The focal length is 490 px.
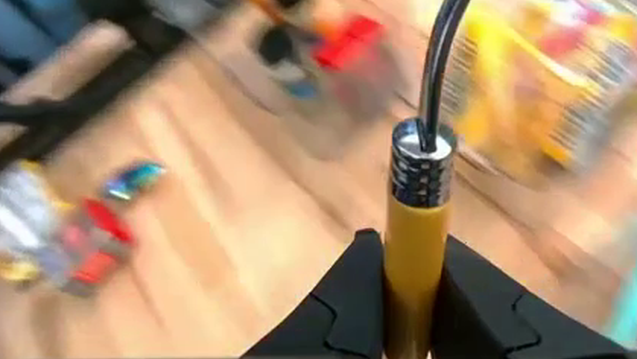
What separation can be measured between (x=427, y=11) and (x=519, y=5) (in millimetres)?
101

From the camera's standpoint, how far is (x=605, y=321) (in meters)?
0.345

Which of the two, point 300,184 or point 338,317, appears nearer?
point 338,317

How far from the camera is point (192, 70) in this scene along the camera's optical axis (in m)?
0.666

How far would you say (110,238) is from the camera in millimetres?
529

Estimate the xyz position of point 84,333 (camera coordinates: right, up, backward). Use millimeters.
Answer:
(-236, -156, -526)

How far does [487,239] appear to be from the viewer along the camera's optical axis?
1.344 feet

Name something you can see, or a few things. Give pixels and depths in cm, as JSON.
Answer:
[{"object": "yellow-handled metal utensil", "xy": [417, 163], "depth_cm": 7.6}]

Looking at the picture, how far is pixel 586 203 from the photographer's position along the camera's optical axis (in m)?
0.390

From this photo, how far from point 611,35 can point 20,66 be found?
1837 millimetres

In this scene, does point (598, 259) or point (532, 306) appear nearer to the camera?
point (532, 306)

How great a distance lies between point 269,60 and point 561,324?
0.436 m

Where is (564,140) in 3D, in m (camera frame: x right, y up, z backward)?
(0.198, 0.031, -0.382)

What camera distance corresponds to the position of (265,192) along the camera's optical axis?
1.718ft

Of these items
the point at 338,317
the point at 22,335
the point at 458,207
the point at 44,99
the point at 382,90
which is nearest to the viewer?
the point at 338,317

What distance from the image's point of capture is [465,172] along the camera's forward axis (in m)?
0.442

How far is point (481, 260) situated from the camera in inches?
3.51

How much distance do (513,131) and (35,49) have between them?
8.335 feet
